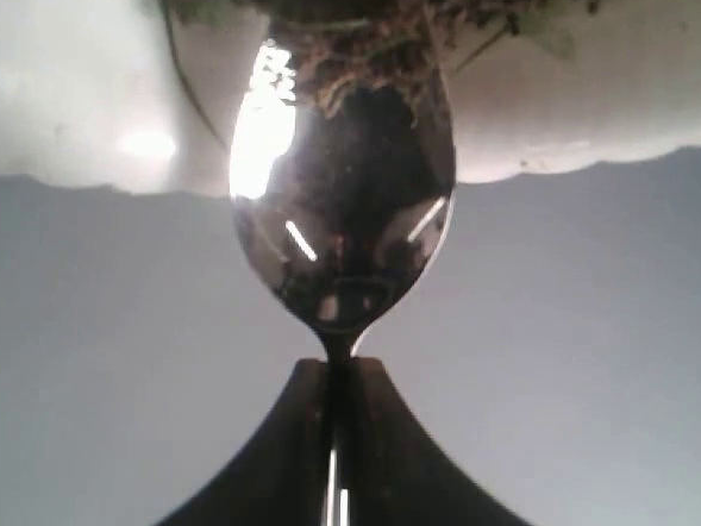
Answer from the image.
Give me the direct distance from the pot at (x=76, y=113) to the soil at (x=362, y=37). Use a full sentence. The pot at (x=76, y=113) and the soil at (x=362, y=37) sit about 48 millimeters from each other.
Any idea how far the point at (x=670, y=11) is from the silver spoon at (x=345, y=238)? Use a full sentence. Measured in 3D, the distance from the point at (x=670, y=11) to the silver spoon at (x=345, y=238) is 62 millimeters.
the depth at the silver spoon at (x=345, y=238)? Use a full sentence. Measured from the camera, the silver spoon at (x=345, y=238) is 109 millimeters away.
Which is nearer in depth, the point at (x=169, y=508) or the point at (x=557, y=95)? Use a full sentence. Comparing how far the point at (x=169, y=508) and the point at (x=557, y=95) are from the camera, the nearer is the point at (x=557, y=95).
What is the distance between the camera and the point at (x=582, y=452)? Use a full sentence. Relative to the camera, the point at (x=582, y=452) sits at a depth of 564 millimeters.
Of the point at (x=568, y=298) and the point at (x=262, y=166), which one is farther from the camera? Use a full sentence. Between the point at (x=262, y=166) and the point at (x=568, y=298), the greater distance from the camera belongs to the point at (x=568, y=298).
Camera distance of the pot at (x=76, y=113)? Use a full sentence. The pot at (x=76, y=113) appears at a camera distance of 89 millimeters.
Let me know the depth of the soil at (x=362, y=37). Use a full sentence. The distance between the lens and the soil at (x=362, y=37) is 99 millimeters.
